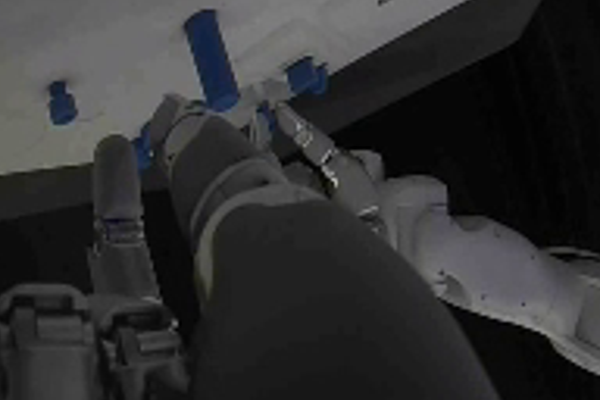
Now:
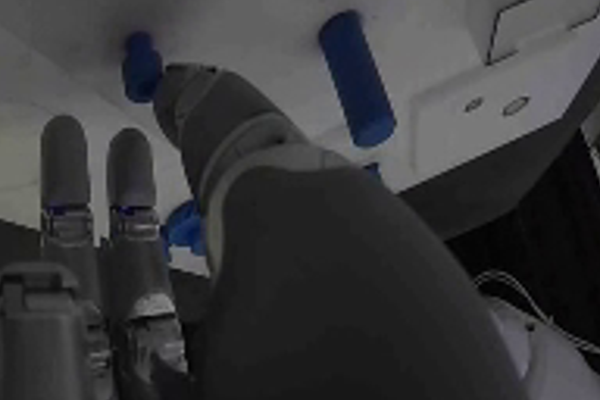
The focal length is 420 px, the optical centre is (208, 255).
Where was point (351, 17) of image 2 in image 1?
[204, 13]
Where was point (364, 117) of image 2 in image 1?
[216, 92]
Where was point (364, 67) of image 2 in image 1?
[212, 54]
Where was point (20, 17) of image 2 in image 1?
out of view
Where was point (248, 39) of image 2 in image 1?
[132, 51]
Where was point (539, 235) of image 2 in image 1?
[568, 54]
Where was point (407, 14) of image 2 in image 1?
out of view
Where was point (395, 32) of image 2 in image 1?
out of view
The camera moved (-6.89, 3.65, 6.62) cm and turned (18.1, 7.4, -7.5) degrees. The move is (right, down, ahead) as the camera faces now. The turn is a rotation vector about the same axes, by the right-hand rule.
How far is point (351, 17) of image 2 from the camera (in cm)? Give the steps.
Same point in image 1: (204, 13)
Lens distortion: too large to triangulate
Estimated depth ≈ 13.2 cm
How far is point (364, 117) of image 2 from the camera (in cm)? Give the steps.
Same point in image 1: (216, 92)
Lens distortion: too large to triangulate
Estimated depth ≈ 12.8 cm
